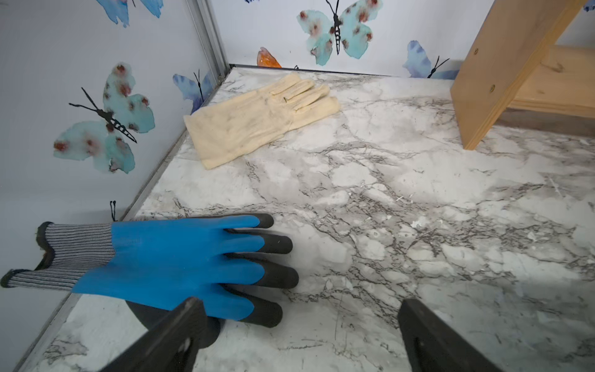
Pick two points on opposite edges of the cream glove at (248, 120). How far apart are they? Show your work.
Actual size ≈ 24.2 cm
Opposite edges: (193, 144), (328, 87)
Size in pixels = √((328 - 193)² + (144 - 87)²) = 147 px
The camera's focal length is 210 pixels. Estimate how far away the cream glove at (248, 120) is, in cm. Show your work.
Distance from the camera = focal length · actual size / size in pixels = 210 · 24.2 / 147 = 34.6 cm
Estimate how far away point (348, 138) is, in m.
0.319
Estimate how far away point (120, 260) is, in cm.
20.3
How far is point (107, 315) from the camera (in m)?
0.201
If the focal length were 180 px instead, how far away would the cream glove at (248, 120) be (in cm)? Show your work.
Distance from the camera = focal length · actual size / size in pixels = 180 · 24.2 / 147 = 29.6 cm
